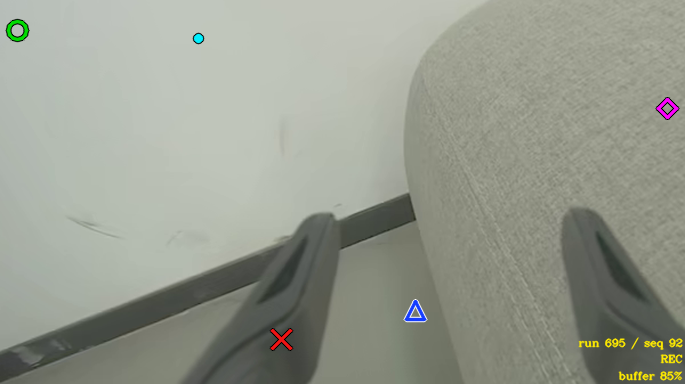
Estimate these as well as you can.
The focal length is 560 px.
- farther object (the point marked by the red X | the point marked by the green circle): The point marked by the green circle.
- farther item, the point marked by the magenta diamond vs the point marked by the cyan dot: The point marked by the cyan dot.
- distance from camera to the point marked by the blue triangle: 26.3 inches.
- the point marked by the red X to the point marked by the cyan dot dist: 23.6 inches.
